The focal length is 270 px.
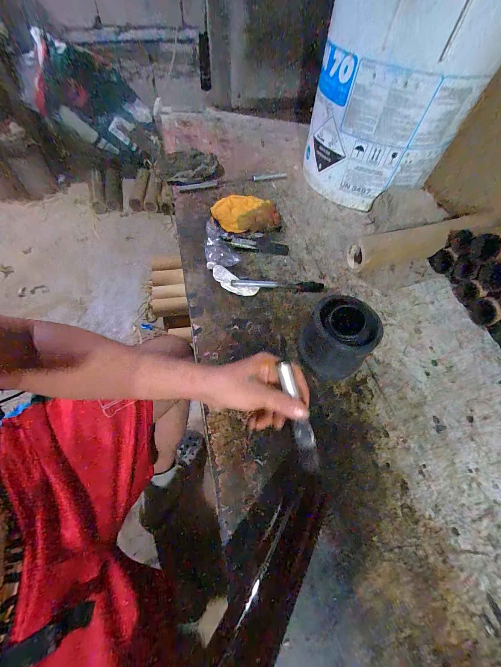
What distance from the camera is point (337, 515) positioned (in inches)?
13.44

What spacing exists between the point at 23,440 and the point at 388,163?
0.88m

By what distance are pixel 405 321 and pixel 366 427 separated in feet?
0.79

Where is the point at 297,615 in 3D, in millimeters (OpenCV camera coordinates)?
(51, 306, 291)

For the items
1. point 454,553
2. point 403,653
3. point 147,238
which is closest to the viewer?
point 403,653

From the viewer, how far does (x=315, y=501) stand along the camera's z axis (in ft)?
1.14

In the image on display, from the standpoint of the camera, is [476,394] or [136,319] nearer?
[476,394]

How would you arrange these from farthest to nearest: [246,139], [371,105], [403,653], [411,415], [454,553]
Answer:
[246,139] > [371,105] > [411,415] > [454,553] > [403,653]

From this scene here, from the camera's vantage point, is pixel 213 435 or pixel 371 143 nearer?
pixel 213 435

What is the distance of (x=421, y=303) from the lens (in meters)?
0.55

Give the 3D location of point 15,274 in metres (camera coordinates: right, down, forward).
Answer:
(-1.036, -0.263, 1.184)

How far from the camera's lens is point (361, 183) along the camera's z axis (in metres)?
0.66

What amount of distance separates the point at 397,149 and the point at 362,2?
249mm

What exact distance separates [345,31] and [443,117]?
0.825ft

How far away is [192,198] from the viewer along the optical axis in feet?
2.36

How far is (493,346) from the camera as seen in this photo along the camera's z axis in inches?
19.83

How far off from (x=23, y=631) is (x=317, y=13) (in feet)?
3.52

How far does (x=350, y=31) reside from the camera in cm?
50.1

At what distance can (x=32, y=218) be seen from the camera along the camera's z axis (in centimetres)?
129.3

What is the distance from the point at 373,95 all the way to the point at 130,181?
1.27 m

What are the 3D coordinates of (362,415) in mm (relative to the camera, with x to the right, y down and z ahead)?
(173, 127, 415)

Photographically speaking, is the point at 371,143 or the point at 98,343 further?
the point at 371,143

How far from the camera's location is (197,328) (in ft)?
1.54
